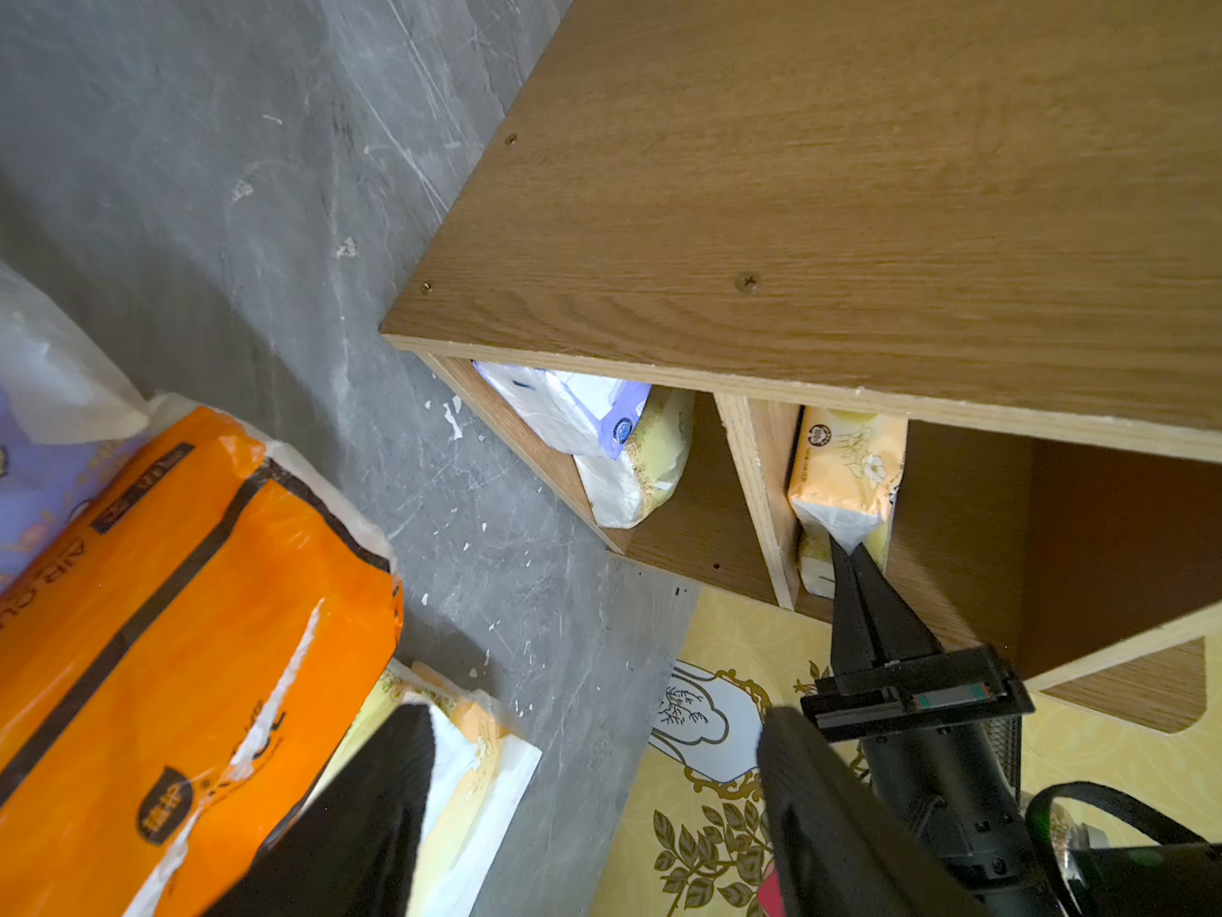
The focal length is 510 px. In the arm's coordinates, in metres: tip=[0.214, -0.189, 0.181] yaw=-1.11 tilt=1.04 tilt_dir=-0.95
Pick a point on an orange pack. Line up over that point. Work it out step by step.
Orange pack: at (87, 769)
Where the gripper would land: (285, 578)
Error right in the picture ≈ -0.046 m
Error up in the picture ≈ -0.017 m
Picture right, in the arm's axes = (cos(yaw), sin(yaw)) = (cos(-1.11), sin(-1.11)) = (0.445, -0.896)
Picture up, in the arm's axes = (-sin(yaw), cos(yaw)) = (0.896, 0.445)
Move = error right · picture right + error up · picture up = -0.046 · (0.445, -0.896) + (-0.017) · (0.896, 0.445) = (-0.036, 0.034) m
New position = tip + move = (0.214, -0.189) + (-0.036, 0.034) = (0.178, -0.155) m
Distance to move = √((-0.036)² + 0.034²) = 0.050 m
Lined up before moving (within 0.02 m)? 0.050 ≥ 0.02, so no
